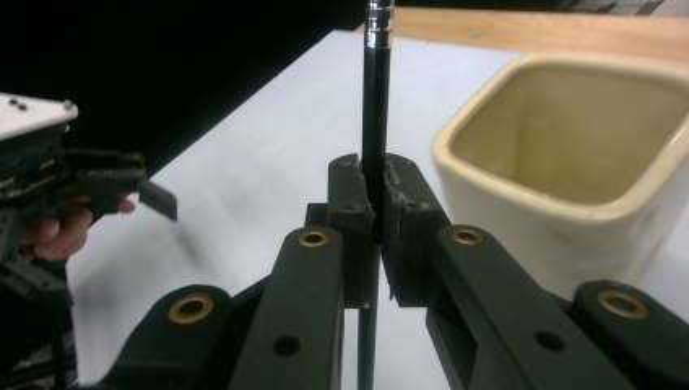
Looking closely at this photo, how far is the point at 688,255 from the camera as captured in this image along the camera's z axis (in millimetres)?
184

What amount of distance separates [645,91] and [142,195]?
0.33 m

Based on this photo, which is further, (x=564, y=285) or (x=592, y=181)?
(x=592, y=181)

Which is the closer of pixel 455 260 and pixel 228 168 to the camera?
pixel 455 260

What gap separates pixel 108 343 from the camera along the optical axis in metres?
0.32

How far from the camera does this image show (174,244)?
1.199ft

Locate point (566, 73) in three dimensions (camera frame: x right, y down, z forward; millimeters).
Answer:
(99, -54, 156)

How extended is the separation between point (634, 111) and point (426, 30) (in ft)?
1.27

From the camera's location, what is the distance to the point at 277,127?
43.2 centimetres

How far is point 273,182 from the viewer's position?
0.36 meters

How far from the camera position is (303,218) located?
1.036 ft

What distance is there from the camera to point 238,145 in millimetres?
439

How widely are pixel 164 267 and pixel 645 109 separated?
1.245ft

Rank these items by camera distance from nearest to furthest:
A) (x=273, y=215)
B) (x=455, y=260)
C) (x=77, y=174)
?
(x=455, y=260) → (x=77, y=174) → (x=273, y=215)

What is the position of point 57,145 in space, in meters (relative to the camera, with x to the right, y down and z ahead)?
(-0.207, -0.036, 0.253)

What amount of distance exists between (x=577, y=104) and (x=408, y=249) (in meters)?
0.14

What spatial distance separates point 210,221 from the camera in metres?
0.37
